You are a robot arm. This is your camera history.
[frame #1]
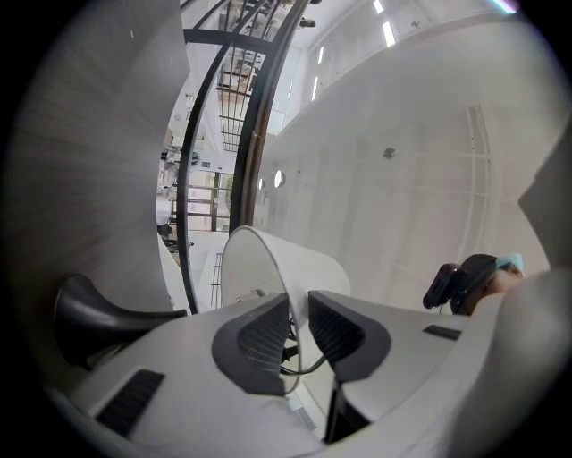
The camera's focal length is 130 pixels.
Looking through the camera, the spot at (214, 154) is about 17.7 ft away.
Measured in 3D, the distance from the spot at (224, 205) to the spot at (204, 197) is 3.4 ft.
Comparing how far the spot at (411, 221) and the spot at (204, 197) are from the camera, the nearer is the spot at (411, 221).
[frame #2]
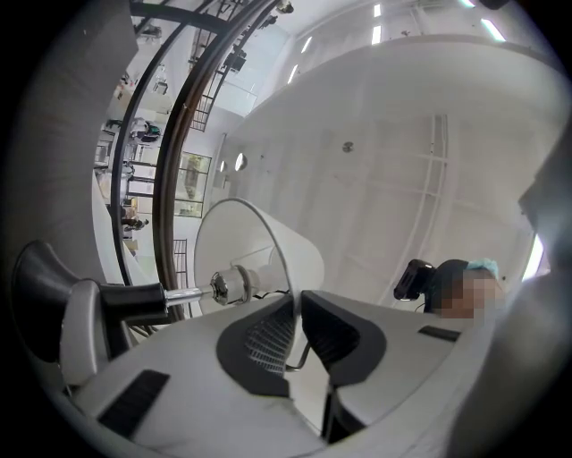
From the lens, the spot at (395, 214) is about 6.0 ft away.
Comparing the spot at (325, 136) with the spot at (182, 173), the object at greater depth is the spot at (182, 173).
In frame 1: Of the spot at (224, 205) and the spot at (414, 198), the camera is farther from the spot at (224, 205).
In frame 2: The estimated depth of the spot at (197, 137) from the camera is 14.9 ft.
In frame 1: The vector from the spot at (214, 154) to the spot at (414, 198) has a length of 24.1 ft.
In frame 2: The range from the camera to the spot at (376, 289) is 6.4 ft.
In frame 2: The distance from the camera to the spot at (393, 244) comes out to 6.0 ft.
